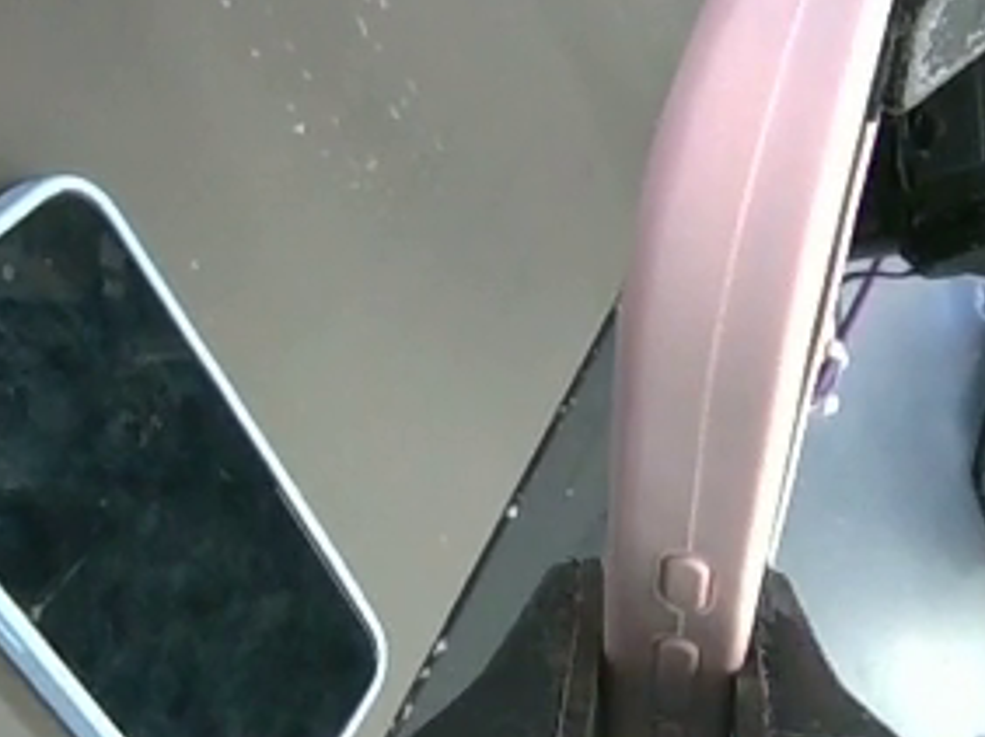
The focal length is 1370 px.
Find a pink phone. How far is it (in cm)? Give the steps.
Location: (763, 130)
Edges: (621, 322), (815, 366)
Apparent span = sqrt((815 - 621)**2 + (366 - 322)**2) = 199 px
Actual span ~ 1.2 cm
Distance = focal length * actual span / apparent span = 1370 * 1.2 / 199 = 8.3 cm
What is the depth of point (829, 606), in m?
0.651
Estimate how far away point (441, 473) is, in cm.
40.1
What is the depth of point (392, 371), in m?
0.384
